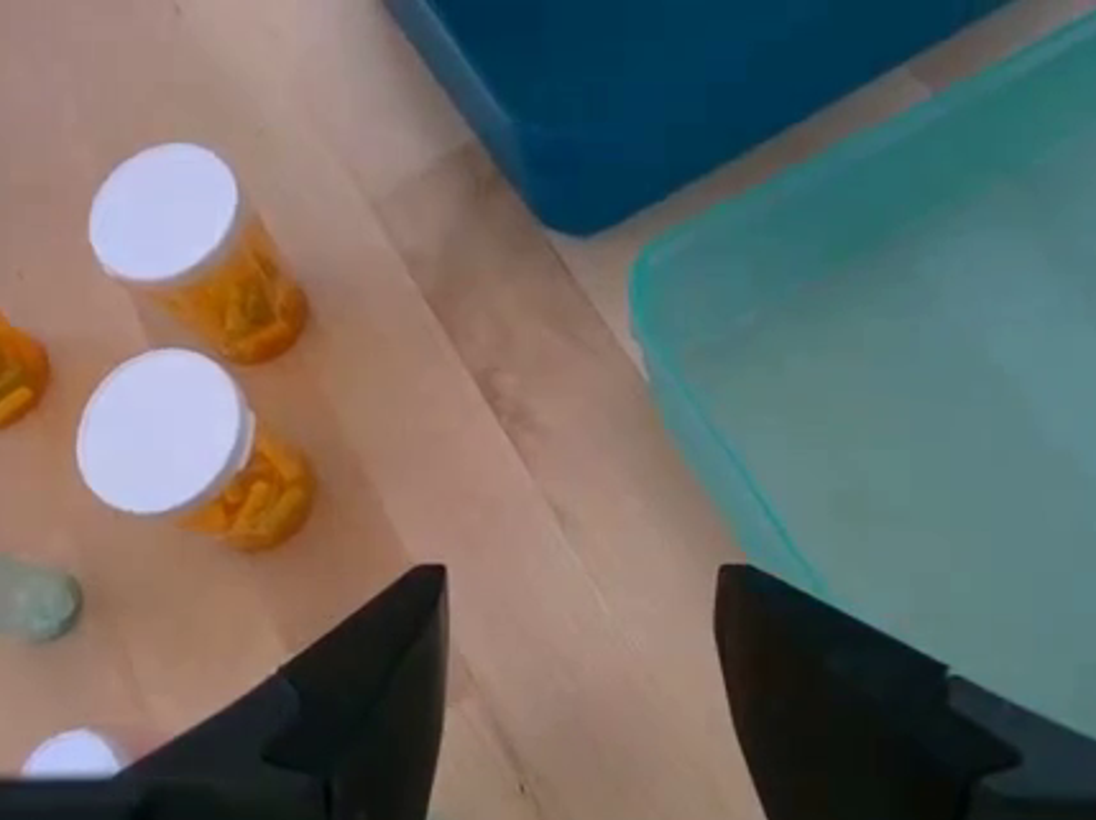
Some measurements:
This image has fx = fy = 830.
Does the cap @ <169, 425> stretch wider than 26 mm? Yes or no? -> yes
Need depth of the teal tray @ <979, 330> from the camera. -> 251 mm
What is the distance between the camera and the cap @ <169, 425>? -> 202 mm
